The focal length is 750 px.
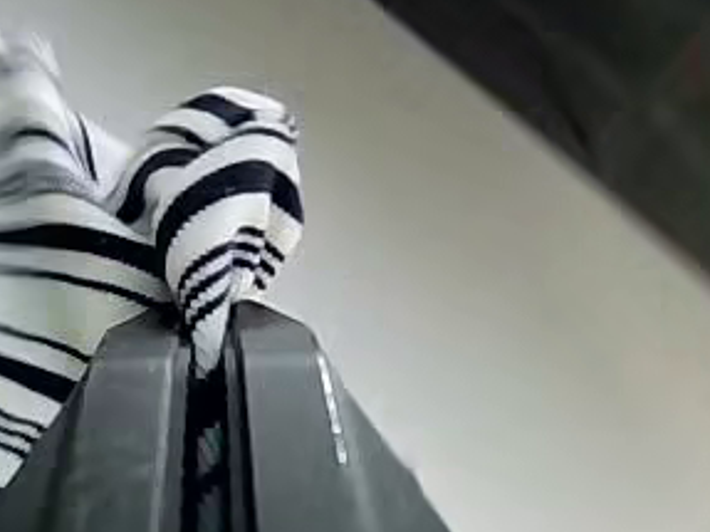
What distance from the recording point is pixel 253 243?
0.092 meters

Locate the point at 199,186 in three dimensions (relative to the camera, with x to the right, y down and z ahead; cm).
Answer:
(-2.1, -1.1, 10.0)

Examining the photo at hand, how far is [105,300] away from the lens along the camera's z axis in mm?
106

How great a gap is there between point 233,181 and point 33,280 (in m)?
0.039

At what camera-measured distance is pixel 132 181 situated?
0.328 ft

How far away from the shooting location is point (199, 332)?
3.25 inches

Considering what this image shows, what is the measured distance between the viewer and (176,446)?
65 millimetres

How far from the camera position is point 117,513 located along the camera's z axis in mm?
58

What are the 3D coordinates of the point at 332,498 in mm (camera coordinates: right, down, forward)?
(-2, 19, 63)

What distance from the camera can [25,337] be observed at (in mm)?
106

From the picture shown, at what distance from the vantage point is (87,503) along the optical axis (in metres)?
0.058

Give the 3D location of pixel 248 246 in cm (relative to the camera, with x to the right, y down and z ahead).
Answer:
(-1.3, -0.2, 9.1)

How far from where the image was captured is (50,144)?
0.401 feet

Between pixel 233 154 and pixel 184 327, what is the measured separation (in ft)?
0.108
